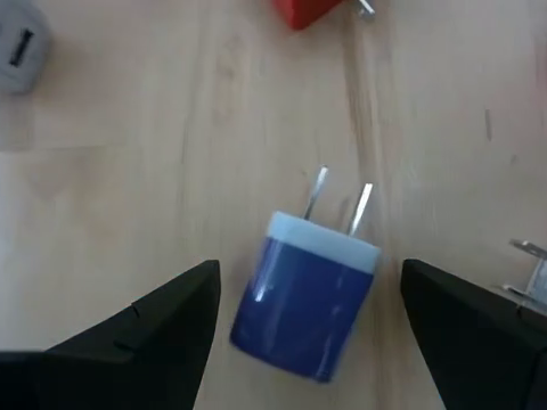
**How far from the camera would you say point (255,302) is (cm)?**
It's about 8.4 cm away.

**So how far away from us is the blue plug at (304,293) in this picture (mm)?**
The camera is 81 mm from the blue plug at (304,293).

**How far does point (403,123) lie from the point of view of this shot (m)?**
Somewhere near 0.113 m.

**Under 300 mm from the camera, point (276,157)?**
yes

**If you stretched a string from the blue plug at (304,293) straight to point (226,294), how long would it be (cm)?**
That's roughly 3.6 cm.

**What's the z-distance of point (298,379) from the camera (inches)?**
The camera is 4.2 in from point (298,379).

